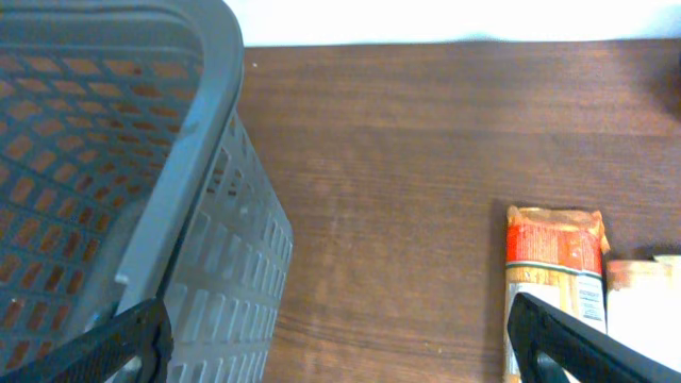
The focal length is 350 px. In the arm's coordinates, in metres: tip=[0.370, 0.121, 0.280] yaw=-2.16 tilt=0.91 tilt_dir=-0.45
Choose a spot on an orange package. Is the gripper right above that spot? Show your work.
Orange package: pixel (557, 243)
Spot straight below the gripper: (388, 344)
Offset right in the picture ≈ 0.170 m
Offset up in the picture ≈ 0.091 m
Picture right, in the arm's axes = (cos(yaw), sin(yaw)) = (cos(-2.16), sin(-2.16)) = (-0.556, -0.831)
Picture up, in the arm's axes = (-sin(yaw), cos(yaw)) = (0.831, -0.556)
Move = offset right * picture right + offset up * picture up = 0.170 * (-0.556, -0.831) + 0.091 * (0.831, -0.556) = (-0.019, -0.192) m
New position = tip + move = (0.370, 0.121) + (-0.019, -0.192) = (0.351, -0.071) m
Length of the move = sqrt((-0.019)^2 + (-0.192)^2) = 0.193 m
Lined up (within 0.02 m)? 0.193 >= 0.02, so no
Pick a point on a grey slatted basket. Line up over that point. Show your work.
Grey slatted basket: pixel (178, 233)
Spot straight below the gripper: (388, 344)
Offset right in the picture ≈ -0.063 m
Offset up in the picture ≈ 0.030 m
Picture right, in the arm's axes = (cos(yaw), sin(yaw)) = (cos(-2.16), sin(-2.16)) = (-0.556, -0.831)
Picture up, in the arm's axes = (-sin(yaw), cos(yaw)) = (0.831, -0.556)
Move = offset right * picture right + offset up * picture up = -0.063 * (-0.556, -0.831) + 0.030 * (0.831, -0.556) = (0.060, 0.036) m
New position = tip + move = (0.370, 0.121) + (0.060, 0.036) = (0.430, 0.157) m
Length of the move = sqrt(0.060^2 + 0.036^2) = 0.070 m
Lined up before the move (within 0.02 m)? 0.070 >= 0.02, so no
